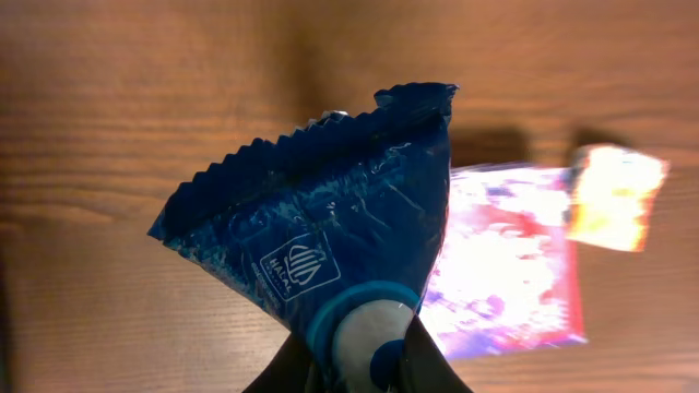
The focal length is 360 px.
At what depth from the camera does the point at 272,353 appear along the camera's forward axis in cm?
26.8

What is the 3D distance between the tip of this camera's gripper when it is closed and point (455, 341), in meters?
0.155

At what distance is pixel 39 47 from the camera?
0.780ft

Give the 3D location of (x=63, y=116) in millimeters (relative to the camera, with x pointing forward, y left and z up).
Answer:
(242, 200, 56)

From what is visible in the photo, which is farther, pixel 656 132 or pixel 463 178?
pixel 656 132

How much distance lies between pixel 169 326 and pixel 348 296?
24.4 cm

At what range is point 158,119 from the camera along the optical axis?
24.9cm

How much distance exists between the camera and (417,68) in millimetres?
266

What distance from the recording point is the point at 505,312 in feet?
0.721

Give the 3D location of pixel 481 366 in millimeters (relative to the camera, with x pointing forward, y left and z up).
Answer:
(287, -105, -138)

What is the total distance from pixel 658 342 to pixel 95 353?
17.85 inches

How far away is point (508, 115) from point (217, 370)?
0.296 metres

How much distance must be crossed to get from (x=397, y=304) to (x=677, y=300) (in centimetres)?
36.5

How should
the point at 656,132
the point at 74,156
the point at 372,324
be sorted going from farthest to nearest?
the point at 656,132
the point at 74,156
the point at 372,324

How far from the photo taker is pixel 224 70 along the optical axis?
0.825 ft

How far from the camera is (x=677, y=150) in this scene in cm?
29.3

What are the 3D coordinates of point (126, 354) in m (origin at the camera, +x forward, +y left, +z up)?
(0.256, 0.166, -0.115)

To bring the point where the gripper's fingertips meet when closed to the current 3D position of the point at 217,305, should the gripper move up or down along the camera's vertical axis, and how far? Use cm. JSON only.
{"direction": "down", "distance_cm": 4.6}

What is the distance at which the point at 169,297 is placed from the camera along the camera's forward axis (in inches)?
10.13

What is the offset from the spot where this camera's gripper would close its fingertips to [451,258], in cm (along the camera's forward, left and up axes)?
(11.9, -6.1, -0.3)

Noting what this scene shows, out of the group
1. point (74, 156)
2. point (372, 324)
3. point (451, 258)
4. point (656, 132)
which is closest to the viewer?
point (372, 324)

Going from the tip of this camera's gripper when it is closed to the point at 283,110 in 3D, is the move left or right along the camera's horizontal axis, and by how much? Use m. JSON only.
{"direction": "left", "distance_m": 0.049}

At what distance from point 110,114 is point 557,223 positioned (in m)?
0.309

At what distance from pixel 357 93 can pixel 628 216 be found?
0.722 ft

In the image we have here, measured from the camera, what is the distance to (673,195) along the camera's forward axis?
295 millimetres

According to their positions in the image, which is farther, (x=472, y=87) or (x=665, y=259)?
(x=665, y=259)
